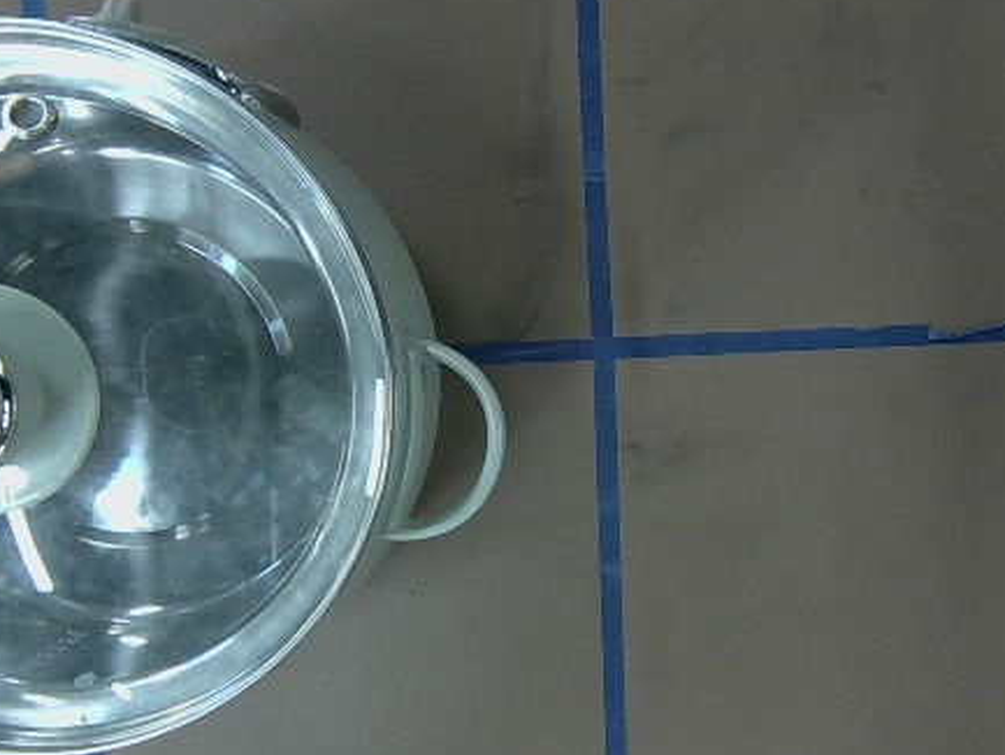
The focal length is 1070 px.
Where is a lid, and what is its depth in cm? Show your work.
Location: (121, 389)
Opposite edges: (121, 40), (121, 742)
Span in the image = 742 - 40 = 702 px
Physical span ~ 23.1 cm
Depth = focal length * physical span / span in the image = 1070 * 23.1 / 702 = 35.2 cm
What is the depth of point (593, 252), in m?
0.489
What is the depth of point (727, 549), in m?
0.506
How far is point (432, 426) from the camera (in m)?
0.433
